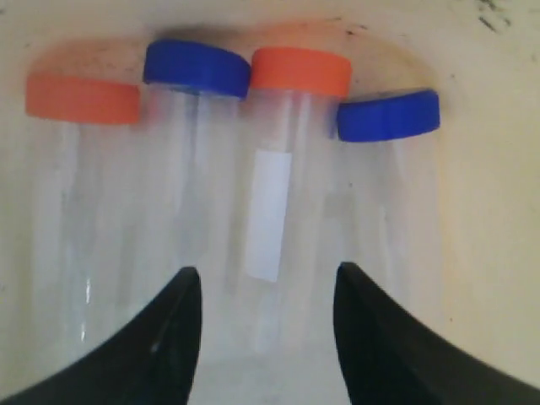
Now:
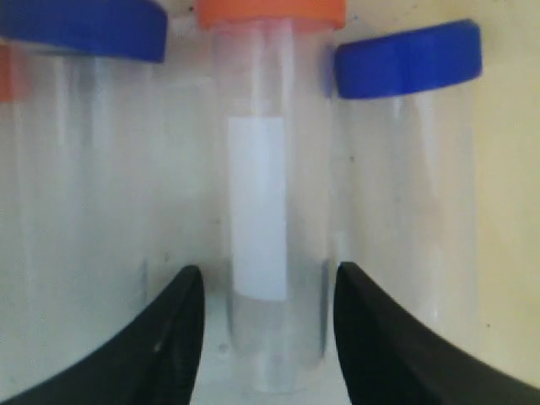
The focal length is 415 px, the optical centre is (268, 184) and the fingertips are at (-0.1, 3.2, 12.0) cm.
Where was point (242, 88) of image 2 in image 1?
[269, 131]
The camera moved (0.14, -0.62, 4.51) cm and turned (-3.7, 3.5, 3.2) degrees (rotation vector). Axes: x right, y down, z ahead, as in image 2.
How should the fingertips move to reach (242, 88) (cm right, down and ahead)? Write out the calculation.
Same point in image 1: (269, 131)
Lens distortion: too large to triangulate
Estimated depth ≈ 10.3 cm
Right of the camera = (x - centre x) × depth / focal length = (242 - 268) × 10.3 / 415 = -0.6 cm
Down from the camera = (y - centre y) × depth / focal length = (88 - 184) × 10.3 / 415 = -2.4 cm
Offset = (right, down, depth) - fingertips = (-0.6, -2.4, 10.3) - (-0.1, 3.2, 12.0) = (-0.5, -5.6, -1.7) cm
If I closed now, would that point be between the fingertips? no
